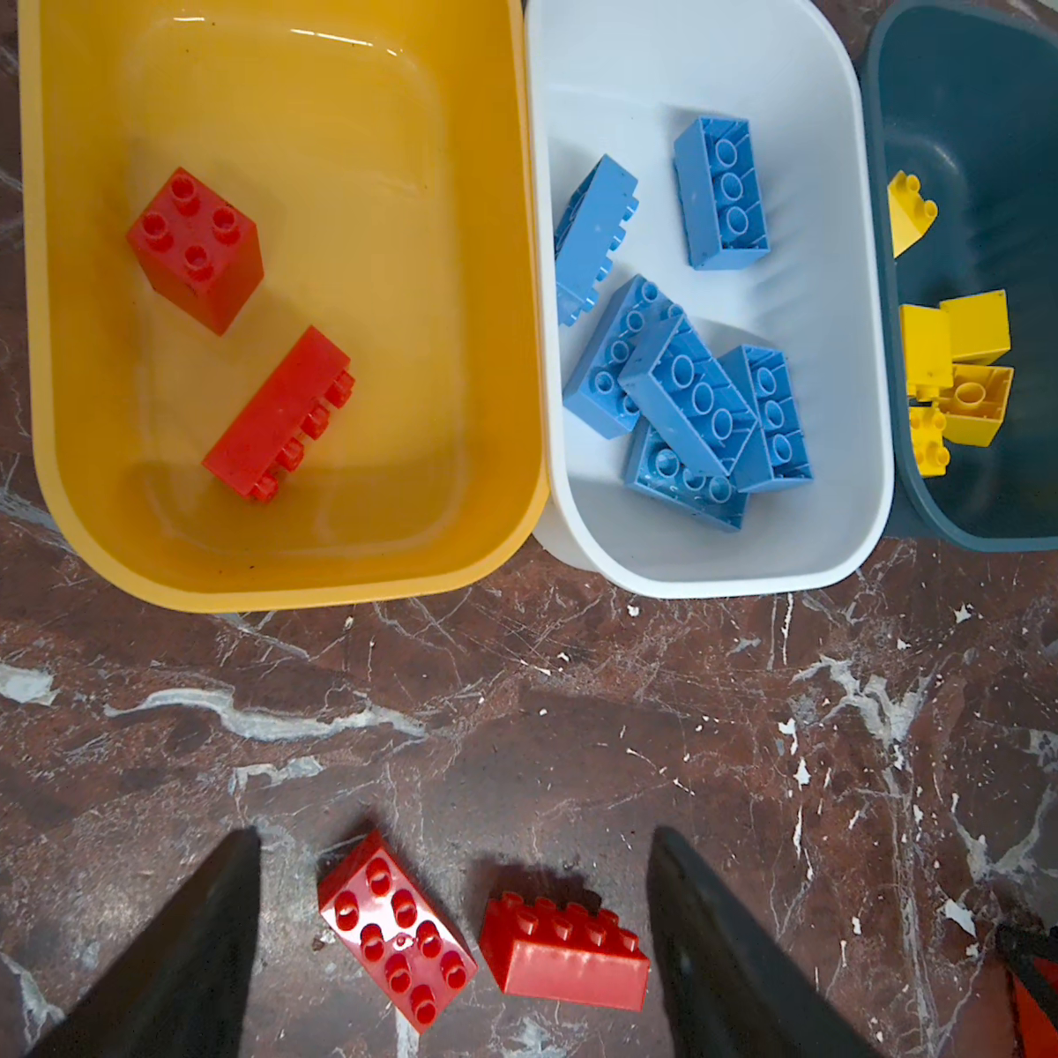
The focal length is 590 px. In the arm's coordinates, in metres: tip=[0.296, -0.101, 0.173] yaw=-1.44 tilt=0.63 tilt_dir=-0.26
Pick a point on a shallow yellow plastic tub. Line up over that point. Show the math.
Shallow yellow plastic tub: pixel (341, 112)
Where the gripper would land: (343, 699)
Error right in the image ≈ -0.006 m
Error up in the image ≈ 0.240 m
Image right, in the arm's axes = (cos(yaw), sin(yaw)) = (cos(-1.44), sin(-1.44)) = (0.130, -0.991)
Image up, in the arm's axes = (-sin(yaw), cos(yaw)) = (0.991, 0.130)
Move = error right * image right + error up * image up = -0.006 * (0.130, -0.991) + 0.240 * (0.991, 0.130) = (0.237, 0.037) m
Goal = tip + move = (0.296, -0.101) + (0.237, 0.037) = (0.533, -0.064) m
Distance to move = sqrt(0.237^2 + 0.037^2) = 0.240 m
Lined up before moving (within 0.02 m)? 0.240 >= 0.02, so no
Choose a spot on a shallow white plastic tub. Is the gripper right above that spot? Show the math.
Shallow white plastic tub: pixel (629, 63)
Where the gripper would land: (343, 699)
Error right in the image ≈ 0.126 m
Error up in the image ≈ 0.273 m
Image right, in the arm's axes = (cos(yaw), sin(yaw)) = (cos(-1.44), sin(-1.44)) = (0.130, -0.991)
Image up, in the arm's axes = (-sin(yaw), cos(yaw)) = (0.991, 0.130)
Move = error right * image right + error up * image up = 0.126 * (0.130, -0.991) + 0.273 * (0.991, 0.130) = (0.287, -0.089) m
Goal = tip + move = (0.296, -0.101) + (0.287, -0.089) = (0.583, -0.190) m
Distance to move = sqrt(0.287^2 + (-0.089)^2) = 0.300 m
Lined up (within 0.02 m)? 0.300 >= 0.02, so no
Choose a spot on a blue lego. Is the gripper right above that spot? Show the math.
Blue lego: pixel (711, 148)
Where the gripper would land: (343, 699)
Error right in the image ≈ 0.173 m
Error up in the image ≈ 0.244 m
Image right, in the arm's axes = (cos(yaw), sin(yaw)) = (cos(-1.44), sin(-1.44)) = (0.130, -0.991)
Image up, in the arm's axes = (-sin(yaw), cos(yaw)) = (0.991, 0.130)
Move = error right * image right + error up * image up = 0.173 * (0.130, -0.991) + 0.244 * (0.991, 0.130) = (0.264, -0.140) m
Goal = tip + move = (0.296, -0.101) + (0.264, -0.140) = (0.560, -0.241) m
Distance to move = sqrt(0.264^2 + (-0.140)^2) = 0.299 m
Lined up (within 0.02 m)? 0.299 >= 0.02, so no
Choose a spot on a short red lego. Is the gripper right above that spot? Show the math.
Short red lego: pixel (412, 953)
Where the gripper would land: (343, 699)
Error right in the image ≈ 0.026 m
Error up in the image ≈ -0.091 m
Image right, in the arm's axes = (cos(yaw), sin(yaw)) = (cos(-1.44), sin(-1.44)) = (0.130, -0.991)
Image up, in the arm's axes = (-sin(yaw), cos(yaw)) = (0.991, 0.130)
Move = error right * image right + error up * image up = 0.026 * (0.130, -0.991) + (-0.091) * (0.991, 0.130) = (-0.087, -0.038) m
Goal = tip + move = (0.296, -0.101) + (-0.087, -0.038) = (0.209, -0.139) m
Distance to move = sqrt((-0.087)^2 + (-0.038)^2) = 0.095 m
Lined up (within 0.02 m)? 0.095 >= 0.02, so no
